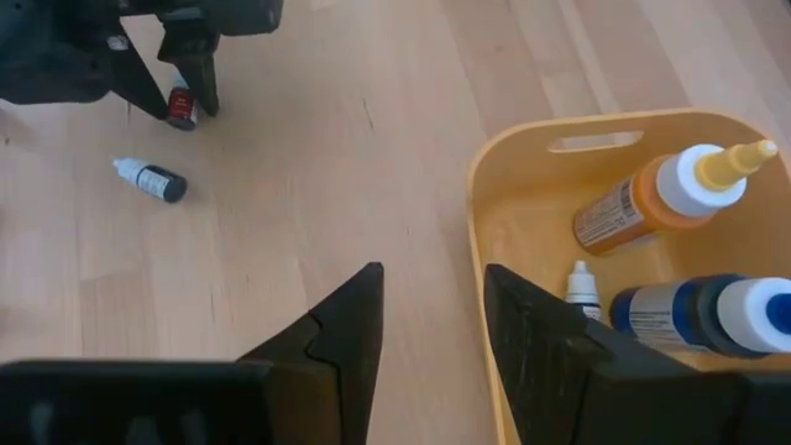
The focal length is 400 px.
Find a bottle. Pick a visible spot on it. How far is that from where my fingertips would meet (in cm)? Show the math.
Where the fingertips would meet: pixel (432, 289), depth ≈ 10.9 cm
Bottle: pixel (687, 184), depth ≈ 15.9 cm
Ahead = object depth - fingertip depth = 15.9 - 10.9 = 5.0 cm
Right of the fingertips ≈ 10.7 cm
Down from the fingertips ≈ -3.3 cm
Total distance = √(ahead² + right² + down²) = √(5.0² + 10.7² + (-3.3)²) = 12.3 cm
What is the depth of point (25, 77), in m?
0.155
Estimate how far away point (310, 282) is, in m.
0.250
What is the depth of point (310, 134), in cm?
27.5
